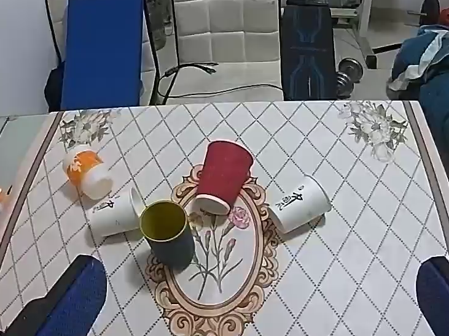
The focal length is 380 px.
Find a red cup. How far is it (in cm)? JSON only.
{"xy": [221, 177], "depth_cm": 63.0}
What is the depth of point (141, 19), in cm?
123.5
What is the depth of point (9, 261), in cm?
58.0
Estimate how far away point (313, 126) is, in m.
0.798
